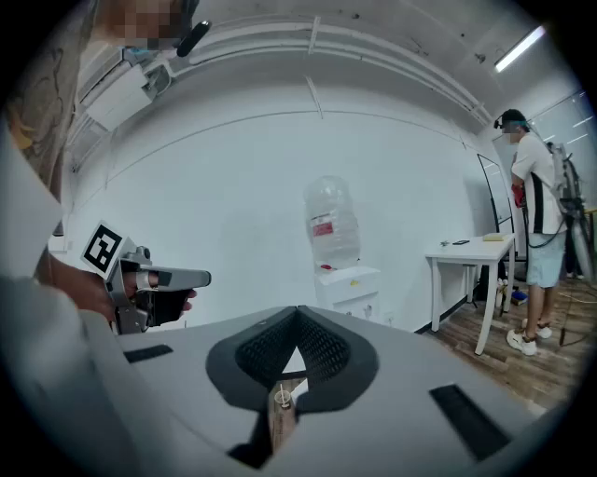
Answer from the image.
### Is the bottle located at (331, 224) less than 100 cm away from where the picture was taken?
Yes

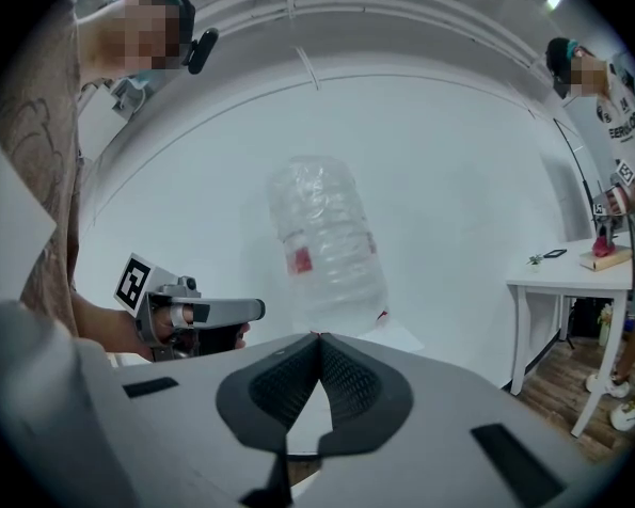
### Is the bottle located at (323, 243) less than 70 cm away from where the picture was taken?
Yes

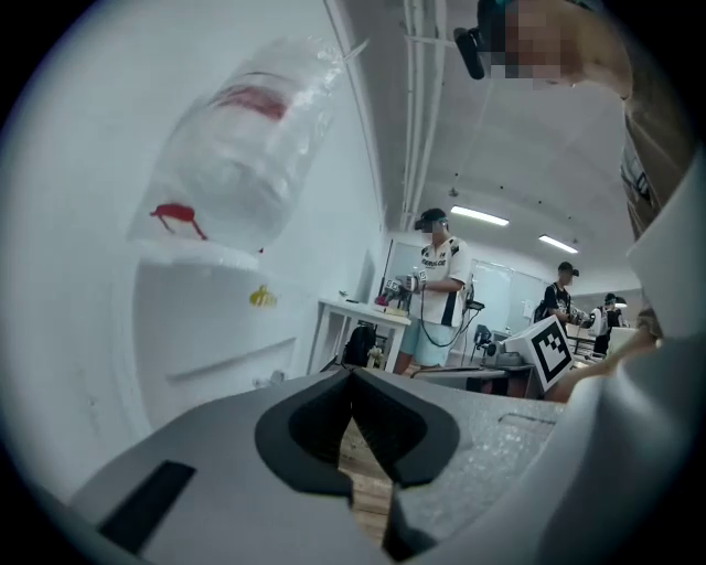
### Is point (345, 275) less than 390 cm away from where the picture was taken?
Yes

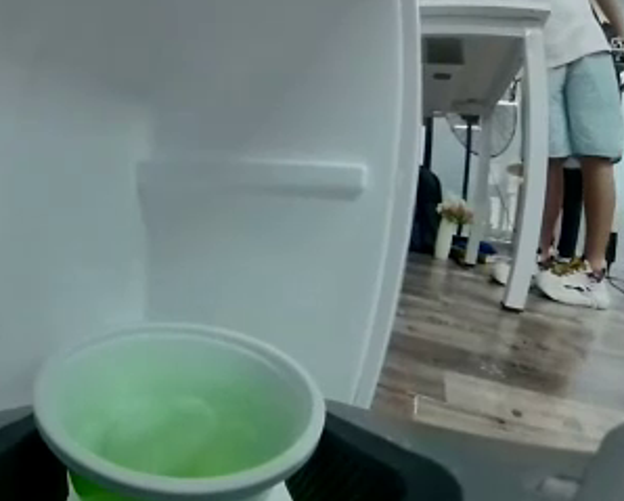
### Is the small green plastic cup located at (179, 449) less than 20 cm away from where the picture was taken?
Yes

